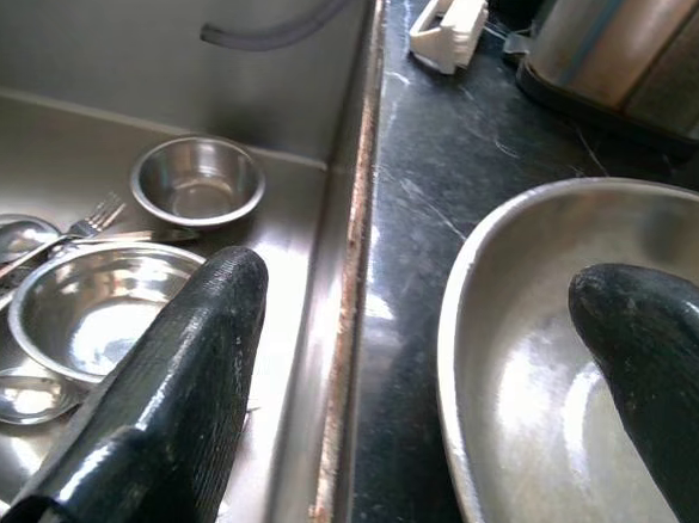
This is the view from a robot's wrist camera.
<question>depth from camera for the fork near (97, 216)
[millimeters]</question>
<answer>Around 425 millimeters.</answer>
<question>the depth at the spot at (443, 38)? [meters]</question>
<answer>Maybe 0.246 meters.</answer>
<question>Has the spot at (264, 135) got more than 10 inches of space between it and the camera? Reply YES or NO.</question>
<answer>YES.</answer>
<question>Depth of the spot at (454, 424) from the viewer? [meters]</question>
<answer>Roughly 0.097 meters.</answer>
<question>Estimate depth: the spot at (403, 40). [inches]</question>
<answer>Maybe 10.7 inches.</answer>
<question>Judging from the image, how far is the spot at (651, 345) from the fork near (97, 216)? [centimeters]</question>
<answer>roughly 44.8 centimeters</answer>
